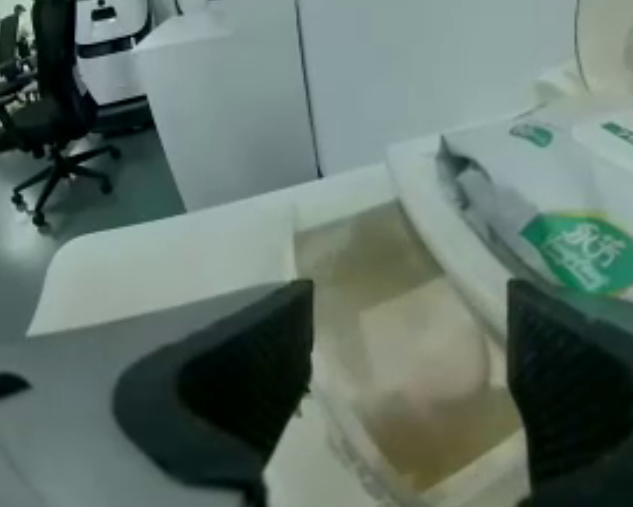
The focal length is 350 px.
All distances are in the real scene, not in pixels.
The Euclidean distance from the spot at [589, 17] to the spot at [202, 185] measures 151.7 cm.
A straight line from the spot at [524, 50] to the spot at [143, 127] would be 268.9 cm long.
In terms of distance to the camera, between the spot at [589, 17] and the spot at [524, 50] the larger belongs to the spot at [524, 50].
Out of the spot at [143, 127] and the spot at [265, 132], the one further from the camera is the spot at [143, 127].
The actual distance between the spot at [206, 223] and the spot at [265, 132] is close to 115.2 cm.
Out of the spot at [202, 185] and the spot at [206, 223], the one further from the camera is the spot at [202, 185].
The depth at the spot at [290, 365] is 10.1 cm.
